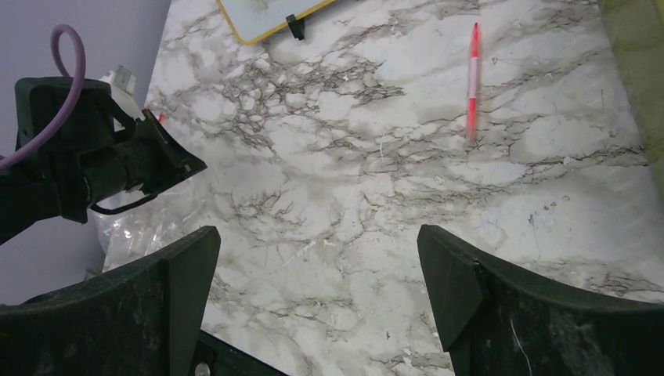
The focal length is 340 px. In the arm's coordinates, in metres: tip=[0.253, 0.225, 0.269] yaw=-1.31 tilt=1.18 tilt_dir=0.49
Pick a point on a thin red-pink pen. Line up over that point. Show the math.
Thin red-pink pen: at (474, 82)
Where the gripper would land: (441, 256)
Error right in the picture ≈ 0.054 m
Error up in the picture ≈ 0.184 m
Picture right, in the arm's axes = (cos(yaw), sin(yaw)) = (cos(-1.31), sin(-1.31)) = (0.258, -0.966)
Picture up, in the arm's axes = (-sin(yaw), cos(yaw)) = (0.966, 0.258)
Move = error right * picture right + error up * picture up = 0.054 * (0.258, -0.966) + 0.184 * (0.966, 0.258) = (0.192, -0.005) m
Target = tip + move = (0.253, 0.225) + (0.192, -0.005) = (0.445, 0.220) m
Length of the move = sqrt(0.192^2 + (-0.005)^2) = 0.192 m
Lined up before the move (within 0.02 m)? 0.192 >= 0.02, so no
